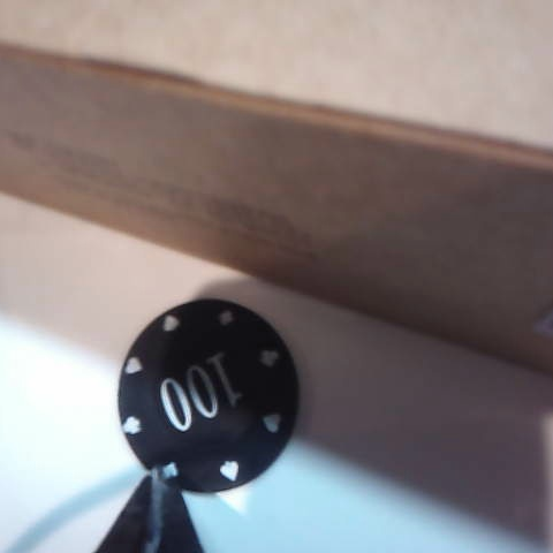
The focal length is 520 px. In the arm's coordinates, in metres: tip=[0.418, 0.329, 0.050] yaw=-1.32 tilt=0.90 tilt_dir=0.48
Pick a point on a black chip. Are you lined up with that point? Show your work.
Black chip: at (207, 395)
Where the gripper would land if lowered vertically: (176, 476)
Error right in the picture ≈ 0.007 m
Error up in the picture ≈ 0.016 m
Picture right, in the arm's axes = (cos(yaw), sin(yaw)) = (cos(-1.32), sin(-1.32)) = (0.248, -0.969)
Picture up, in the arm's axes = (-sin(yaw), cos(yaw)) = (0.969, 0.248)
Move = error right × picture right + error up × picture up = 0.007 × (0.248, -0.969) + 0.016 × (0.969, 0.248) = (0.017, -0.003) m
Target = tip + move = (0.418, 0.329) + (0.017, -0.003) = (0.435, 0.326) m
Distance to move = √(0.017² + (-0.003)²) = 0.017 m
Lined up (within 0.02 m)? 0.017 < 0.02, so yes
